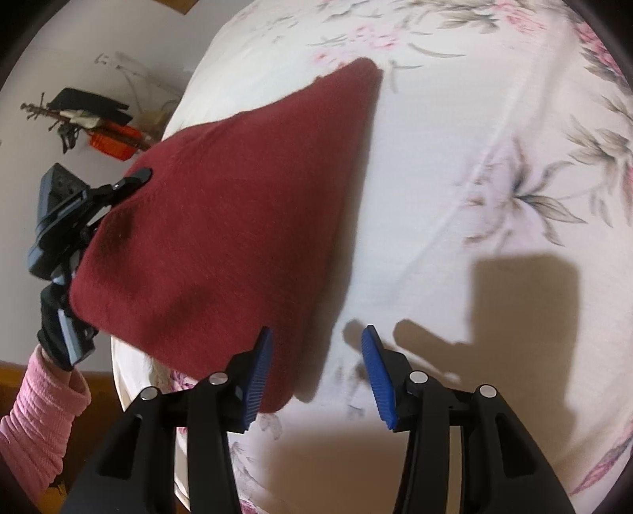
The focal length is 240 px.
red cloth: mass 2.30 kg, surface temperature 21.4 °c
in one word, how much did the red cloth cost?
unknown
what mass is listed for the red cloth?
2.30 kg
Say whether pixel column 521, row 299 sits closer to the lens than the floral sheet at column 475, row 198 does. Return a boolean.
true
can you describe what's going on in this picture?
a folded dark red cloth lies on a white fabric with a flower print, and a black gripper with blue-tipped fingers reaches in from the bottom. on the left, someone in a fuzzy pink sleeve and a dark glove holds a grey and black gripper at the edge of the cloth. a pale wall and some clutter show behind.
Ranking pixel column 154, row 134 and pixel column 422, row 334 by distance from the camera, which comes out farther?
pixel column 154, row 134
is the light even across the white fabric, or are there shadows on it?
there are clear shadows on it, mostly toward the bottom right.
